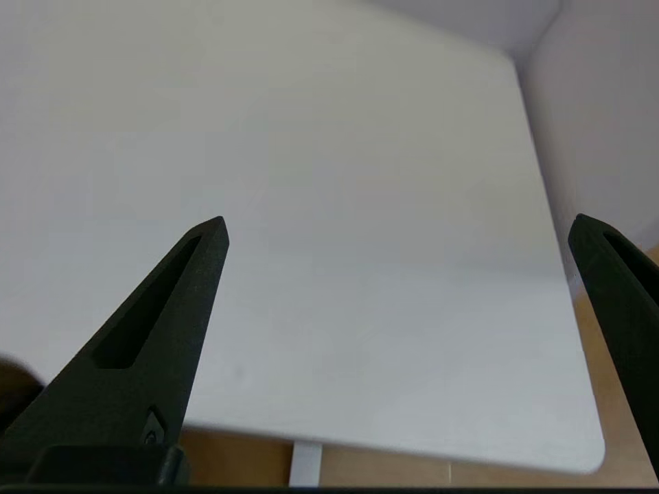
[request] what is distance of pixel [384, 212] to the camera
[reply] The range from the camera to pixel [384, 212] is 40.6 cm.
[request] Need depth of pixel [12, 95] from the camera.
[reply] Measured from the camera, pixel [12, 95] is 38.0 cm away.
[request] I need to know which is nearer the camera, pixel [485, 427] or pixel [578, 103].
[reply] Of pixel [578, 103] and pixel [485, 427], the one nearer the lens is pixel [485, 427].
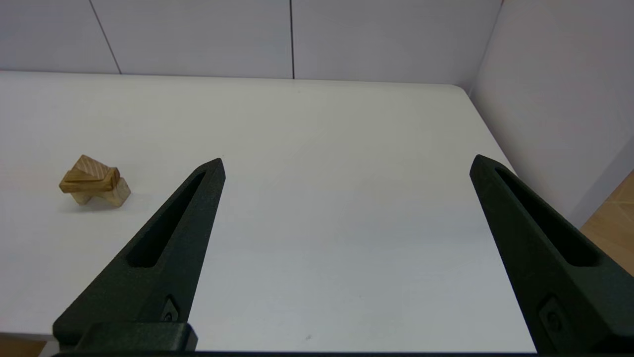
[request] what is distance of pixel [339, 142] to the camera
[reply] The range from the camera to pixel [339, 142] is 48.8 cm.
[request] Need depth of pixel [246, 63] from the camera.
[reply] Measured from the camera, pixel [246, 63] is 63.4 cm away.
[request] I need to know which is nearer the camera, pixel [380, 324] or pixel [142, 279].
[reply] Of pixel [142, 279] and pixel [380, 324], the one nearer the lens is pixel [142, 279].
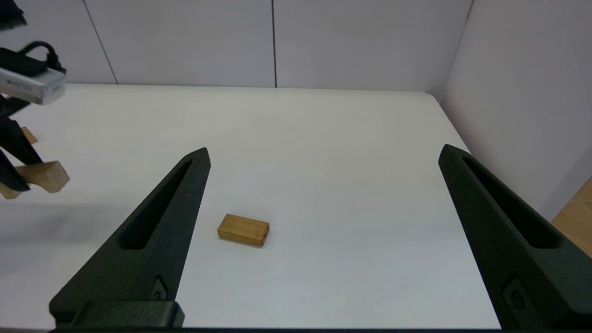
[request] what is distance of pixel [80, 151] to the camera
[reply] The range from the camera to pixel [80, 151] is 49.2 cm.
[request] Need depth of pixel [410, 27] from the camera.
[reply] Measured from the camera, pixel [410, 27] is 55.8 cm away.
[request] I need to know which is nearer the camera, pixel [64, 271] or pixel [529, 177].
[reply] Of pixel [529, 177] and pixel [64, 271], the one nearer the lens is pixel [64, 271].
